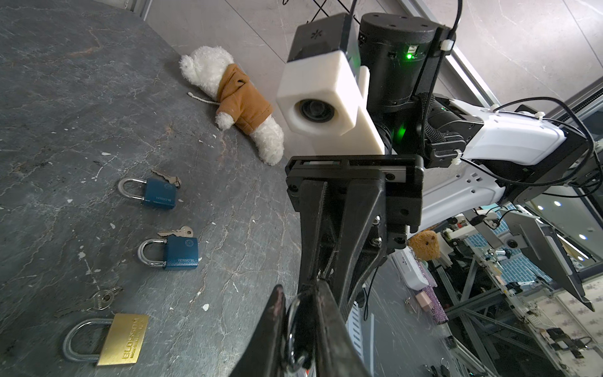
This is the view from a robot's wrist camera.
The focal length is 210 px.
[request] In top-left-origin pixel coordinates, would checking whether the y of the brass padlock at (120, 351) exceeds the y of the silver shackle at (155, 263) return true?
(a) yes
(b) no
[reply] a
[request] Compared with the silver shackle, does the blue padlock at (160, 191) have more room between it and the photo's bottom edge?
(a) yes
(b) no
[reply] a
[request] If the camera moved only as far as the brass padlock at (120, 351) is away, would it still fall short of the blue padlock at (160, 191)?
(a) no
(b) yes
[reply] b
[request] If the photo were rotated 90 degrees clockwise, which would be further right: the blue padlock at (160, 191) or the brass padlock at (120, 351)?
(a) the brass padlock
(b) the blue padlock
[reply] b
